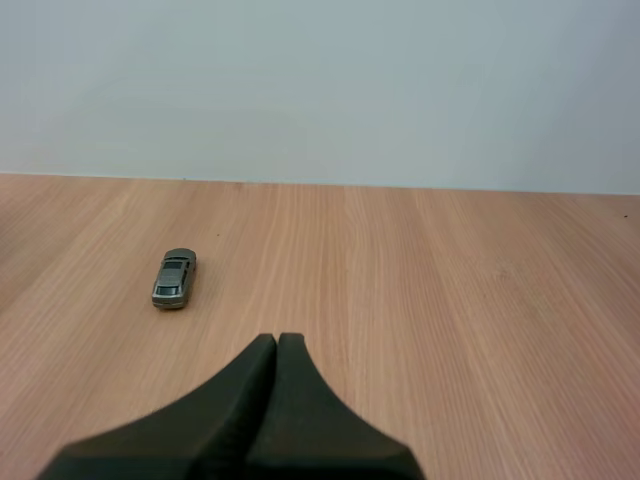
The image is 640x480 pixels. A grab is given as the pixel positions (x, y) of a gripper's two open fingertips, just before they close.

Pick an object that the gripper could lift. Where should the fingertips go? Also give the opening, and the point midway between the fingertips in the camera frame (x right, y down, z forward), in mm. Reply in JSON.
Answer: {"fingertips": [[148, 282], [206, 279]], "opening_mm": 47, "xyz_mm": [-120, 31, 321]}

